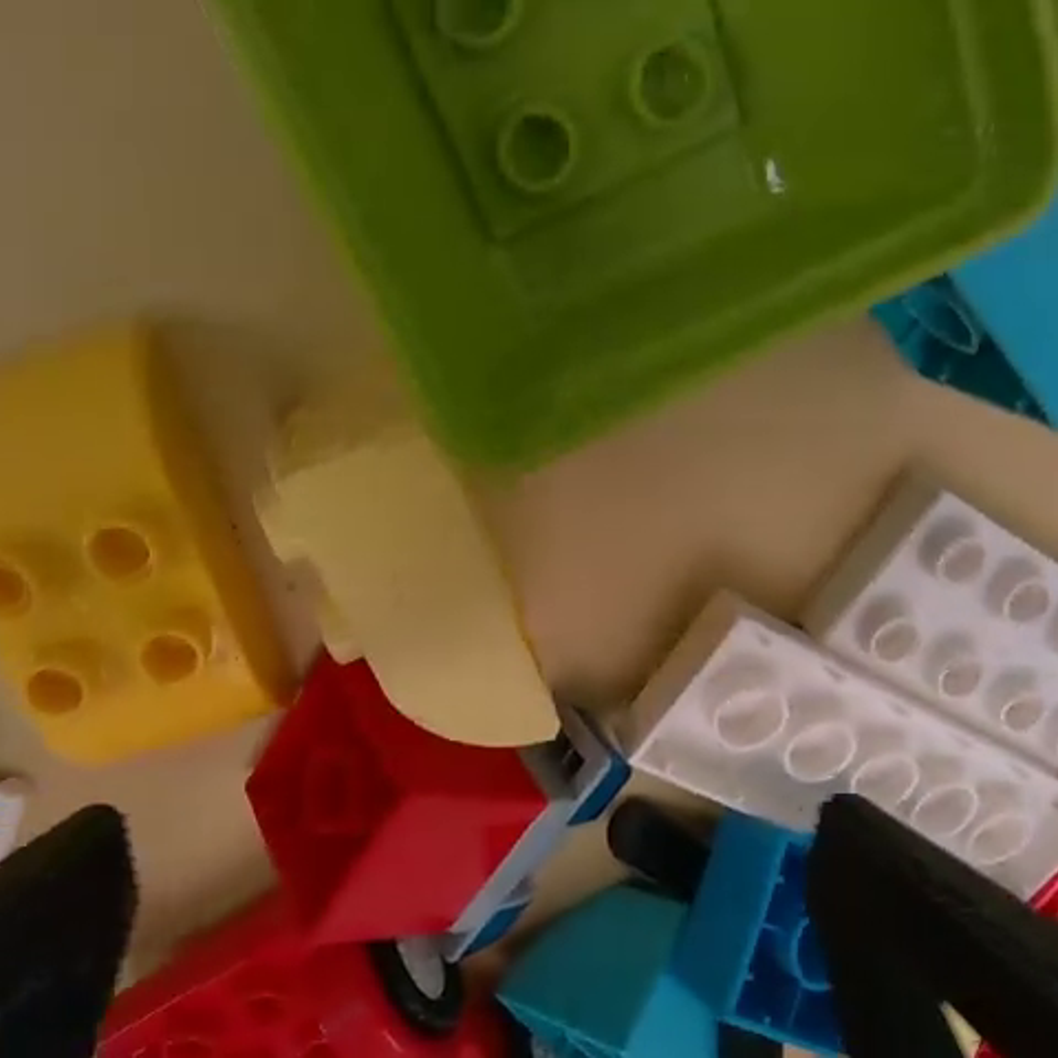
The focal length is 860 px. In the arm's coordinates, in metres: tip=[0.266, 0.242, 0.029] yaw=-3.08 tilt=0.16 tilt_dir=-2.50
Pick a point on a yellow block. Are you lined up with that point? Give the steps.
Yellow block: pixel (98, 543)
Where the gripper would land: (441, 691)
Gap right in the picture ≈ -0.047 m
Gap up in the picture ≈ 0.023 m
Picture right, in the arm's axes = (cos(yaw), sin(yaw)) = (cos(-3.08), sin(-3.08)) = (-0.998, -0.062)
Picture up, in the arm's axes = (-sin(yaw), cos(yaw)) = (0.062, -0.998)
Move = gap right * picture right + gap up * picture up = -0.047 * (-0.998, -0.062) + 0.023 * (0.062, -0.998) = (0.048, -0.020) m
New position = tip + move = (0.266, 0.242) + (0.048, -0.020) = (0.314, 0.222) m
Length of the move = sqrt(0.048^2 + (-0.020)^2) = 0.052 m
Lined up (within 0.02 m)? 0.052 >= 0.02, so no
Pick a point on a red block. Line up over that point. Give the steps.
Red block: pixel (362, 794)
Where the gripper would land: (441, 691)
Gap right in the picture ≈ -0.012 m
Gap up in the picture ≈ -0.020 m
Picture right, in the arm's axes = (cos(yaw), sin(yaw)) = (cos(-3.08), sin(-3.08)) = (-0.998, -0.062)
Picture up, in the arm's axes = (-sin(yaw), cos(yaw)) = (0.062, -0.998)
Move = gap right * picture right + gap up * picture up = -0.012 * (-0.998, -0.062) + (-0.020) * (0.062, -0.998) = (0.011, 0.021) m
New position = tip + move = (0.266, 0.242) + (0.011, 0.021) = (0.277, 0.263) m
Length of the move = sqrt(0.011^2 + 0.021^2) = 0.024 m
Lined up before moving (within 0.02 m)? 0.024 >= 0.02, so no
